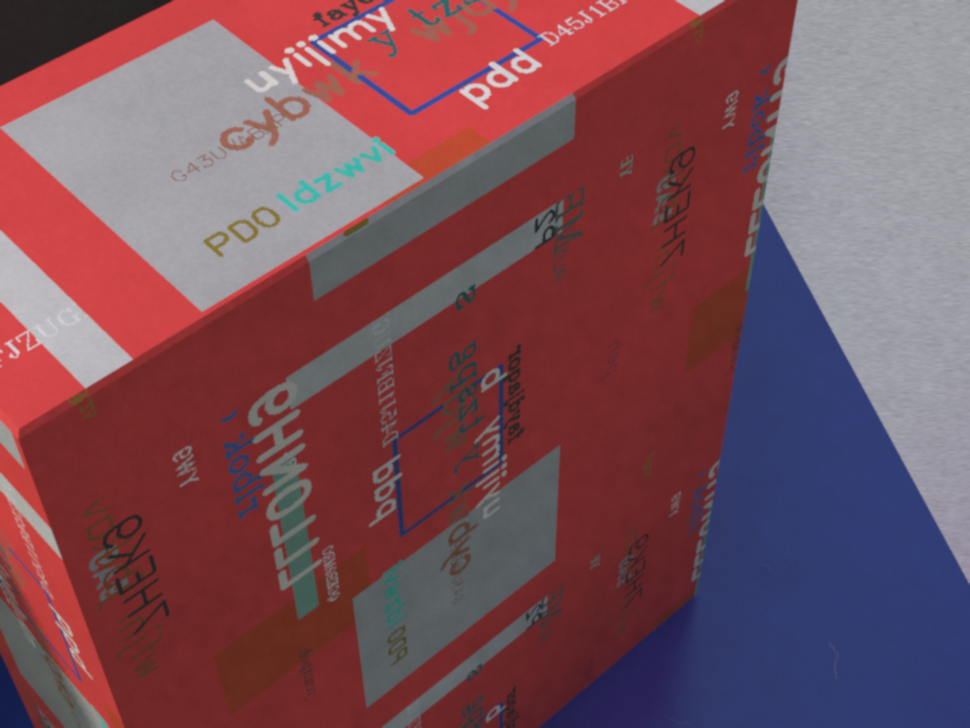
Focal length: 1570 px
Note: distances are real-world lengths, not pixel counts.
<question>Can you estimate how far the spot at (224, 633) is from the spot at (452, 599)? Tell me briefly.</question>
<answer>6.5 centimetres</answer>
<question>If you stretched a string from the spot at (525, 144) straight to the spot at (303, 50), how long would it be? Tell me briefly.</question>
<answer>Around 4.0 centimetres, point to point.</answer>
<question>Check whether the distance from the camera to the spot at (823, 27) exceeds 300 centimetres.</question>
<answer>No</answer>
